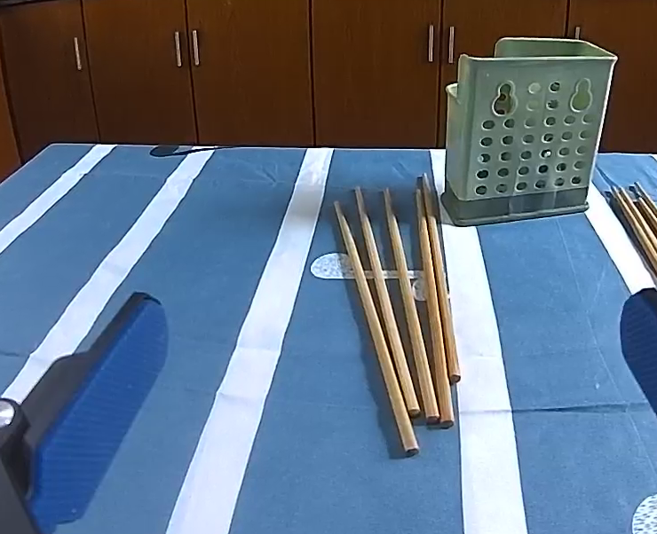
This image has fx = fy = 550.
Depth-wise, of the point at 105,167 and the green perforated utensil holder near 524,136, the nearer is the green perforated utensil holder near 524,136.
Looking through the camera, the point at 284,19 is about 1447 mm away.
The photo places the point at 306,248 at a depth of 426 mm.
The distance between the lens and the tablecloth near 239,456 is 267 mm.
